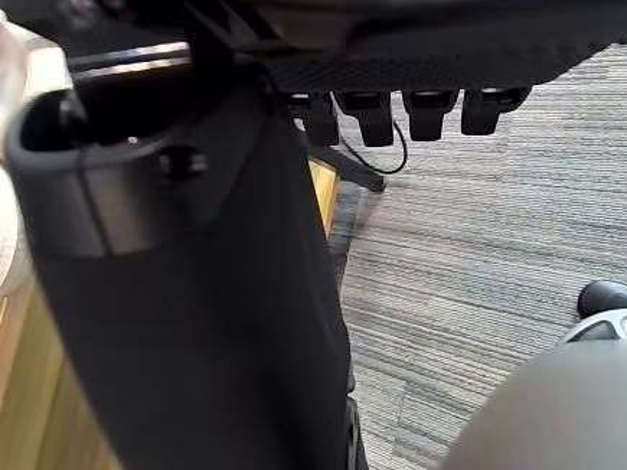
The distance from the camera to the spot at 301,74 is 6.4 cm.
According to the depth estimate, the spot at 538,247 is 54.0 cm from the camera.
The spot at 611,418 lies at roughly 7.7 cm from the camera.
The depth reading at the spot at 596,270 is 49.7 cm.
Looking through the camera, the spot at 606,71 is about 51.4 cm away.
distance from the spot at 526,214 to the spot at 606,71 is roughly 21.7 cm
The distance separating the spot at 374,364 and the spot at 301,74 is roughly 64.1 cm.
